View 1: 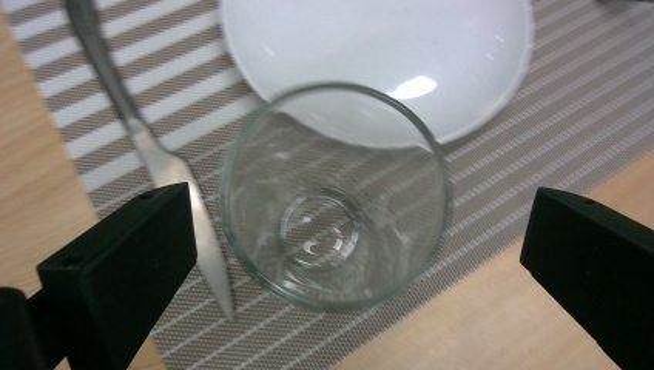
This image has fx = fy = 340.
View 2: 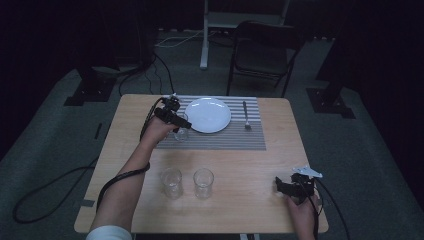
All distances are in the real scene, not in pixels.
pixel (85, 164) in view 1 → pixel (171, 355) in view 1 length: 12.0 cm.
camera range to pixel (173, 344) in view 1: 17.5 cm.
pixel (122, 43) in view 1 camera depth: 21.3 cm.
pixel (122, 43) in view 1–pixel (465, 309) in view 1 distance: 26.6 cm.
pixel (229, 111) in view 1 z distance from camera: 20.7 cm.
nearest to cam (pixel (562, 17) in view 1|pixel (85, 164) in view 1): Pixel (85, 164) in view 1.
